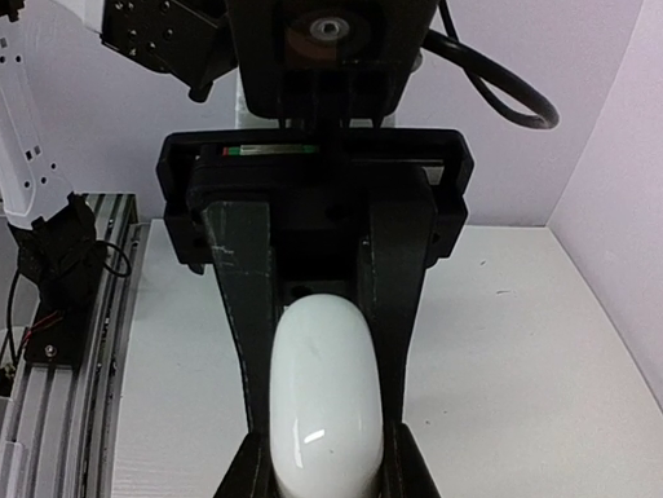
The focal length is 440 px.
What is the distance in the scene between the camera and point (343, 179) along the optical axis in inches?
4.94

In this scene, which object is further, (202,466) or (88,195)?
(88,195)

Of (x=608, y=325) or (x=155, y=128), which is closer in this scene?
(x=155, y=128)

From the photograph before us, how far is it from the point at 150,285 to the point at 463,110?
0.502 m

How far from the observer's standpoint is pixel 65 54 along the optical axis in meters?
0.462

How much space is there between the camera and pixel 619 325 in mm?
625

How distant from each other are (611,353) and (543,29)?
0.489m

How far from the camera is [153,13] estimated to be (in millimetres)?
174

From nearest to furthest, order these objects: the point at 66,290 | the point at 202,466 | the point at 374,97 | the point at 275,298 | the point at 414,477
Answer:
the point at 414,477 → the point at 374,97 → the point at 275,298 → the point at 202,466 → the point at 66,290

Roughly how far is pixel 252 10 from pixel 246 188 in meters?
0.061

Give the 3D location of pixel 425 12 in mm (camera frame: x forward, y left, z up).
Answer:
(68, -16, 40)

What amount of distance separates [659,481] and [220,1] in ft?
2.225

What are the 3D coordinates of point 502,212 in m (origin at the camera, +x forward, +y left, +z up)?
(0.772, -0.312, 0.064)

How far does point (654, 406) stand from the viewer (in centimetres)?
50.4

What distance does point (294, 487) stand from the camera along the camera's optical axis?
0.240 feet

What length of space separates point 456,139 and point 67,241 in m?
0.401

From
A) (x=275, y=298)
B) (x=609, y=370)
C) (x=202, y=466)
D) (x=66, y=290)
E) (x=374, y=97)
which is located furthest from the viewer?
(x=609, y=370)

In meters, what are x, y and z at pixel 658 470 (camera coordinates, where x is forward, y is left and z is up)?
(0.427, -0.430, -0.296)

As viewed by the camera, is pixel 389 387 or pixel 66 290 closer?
pixel 389 387

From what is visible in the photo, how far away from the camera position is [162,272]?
0.560 metres

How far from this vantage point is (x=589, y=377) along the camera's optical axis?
21.11 inches

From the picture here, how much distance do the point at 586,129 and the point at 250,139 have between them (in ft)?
2.418

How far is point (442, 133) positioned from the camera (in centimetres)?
13.9
